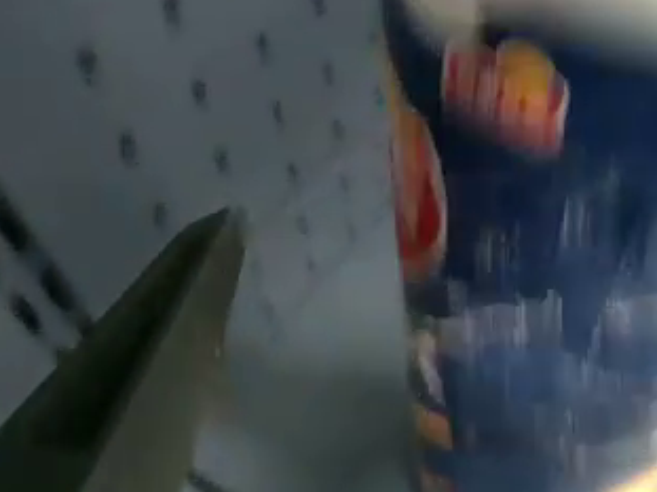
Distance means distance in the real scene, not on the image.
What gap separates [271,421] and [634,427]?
16.5 centimetres

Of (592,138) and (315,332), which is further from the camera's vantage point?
(315,332)

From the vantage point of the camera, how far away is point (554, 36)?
0.063 metres

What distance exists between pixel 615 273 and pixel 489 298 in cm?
2.0

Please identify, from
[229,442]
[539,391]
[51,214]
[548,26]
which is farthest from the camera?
[229,442]

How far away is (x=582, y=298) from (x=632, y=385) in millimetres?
23

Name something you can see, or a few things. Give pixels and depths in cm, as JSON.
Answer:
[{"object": "blue can", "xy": [611, 362], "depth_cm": 9.5}]

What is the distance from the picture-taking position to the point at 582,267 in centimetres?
8.3

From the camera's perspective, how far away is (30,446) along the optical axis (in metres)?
0.085

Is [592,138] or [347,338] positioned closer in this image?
[592,138]

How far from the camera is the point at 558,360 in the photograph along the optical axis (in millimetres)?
98

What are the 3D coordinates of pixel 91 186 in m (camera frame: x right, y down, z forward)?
(-0.058, -0.015, 0.191)

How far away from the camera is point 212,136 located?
21.7cm

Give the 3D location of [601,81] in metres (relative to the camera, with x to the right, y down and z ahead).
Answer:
(0.026, -0.016, 0.064)

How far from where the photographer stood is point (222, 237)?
122 mm

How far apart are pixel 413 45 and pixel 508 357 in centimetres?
5.0

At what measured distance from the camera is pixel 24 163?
0.570 feet

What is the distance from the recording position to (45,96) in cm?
17.1
